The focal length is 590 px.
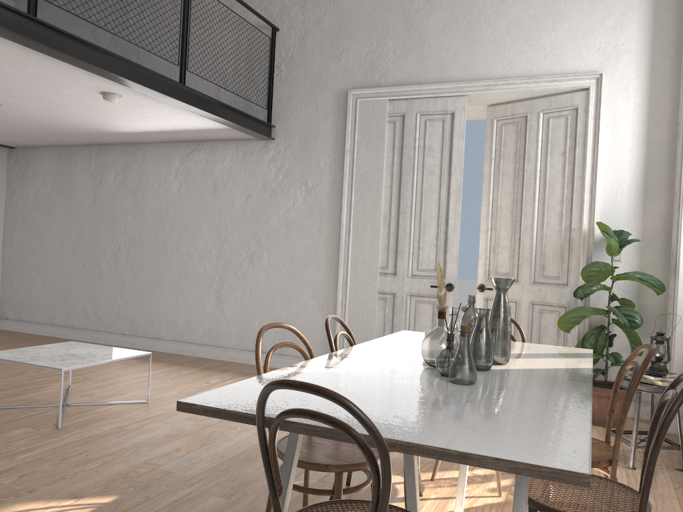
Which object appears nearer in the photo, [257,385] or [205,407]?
[205,407]

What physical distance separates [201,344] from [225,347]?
32 centimetres

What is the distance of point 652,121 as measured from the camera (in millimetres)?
4975

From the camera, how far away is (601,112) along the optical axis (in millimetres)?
5128

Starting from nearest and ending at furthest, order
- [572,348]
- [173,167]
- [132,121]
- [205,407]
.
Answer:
[205,407]
[572,348]
[132,121]
[173,167]

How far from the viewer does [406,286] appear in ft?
19.1

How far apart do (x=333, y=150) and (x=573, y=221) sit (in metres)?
2.45

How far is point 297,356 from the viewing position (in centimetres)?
626

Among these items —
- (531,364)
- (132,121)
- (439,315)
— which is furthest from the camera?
(132,121)

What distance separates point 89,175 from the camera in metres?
7.45

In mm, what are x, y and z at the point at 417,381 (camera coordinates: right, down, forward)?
(277, 439, 2166)

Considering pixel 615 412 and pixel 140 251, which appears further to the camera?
pixel 140 251

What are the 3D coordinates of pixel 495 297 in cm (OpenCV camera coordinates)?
(69, 16, 264)

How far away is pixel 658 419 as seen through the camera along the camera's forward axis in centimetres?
208

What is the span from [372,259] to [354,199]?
2.11ft

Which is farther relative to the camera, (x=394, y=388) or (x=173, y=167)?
(x=173, y=167)

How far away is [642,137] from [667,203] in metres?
0.59

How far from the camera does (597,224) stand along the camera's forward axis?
5031 mm

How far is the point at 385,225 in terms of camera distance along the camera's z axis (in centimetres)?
593

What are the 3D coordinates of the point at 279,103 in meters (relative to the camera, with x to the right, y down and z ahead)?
(-0.67, -1.70, 6.39)

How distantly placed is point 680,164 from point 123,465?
4516mm

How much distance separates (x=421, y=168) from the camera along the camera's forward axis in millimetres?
5794

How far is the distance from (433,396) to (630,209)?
387 cm
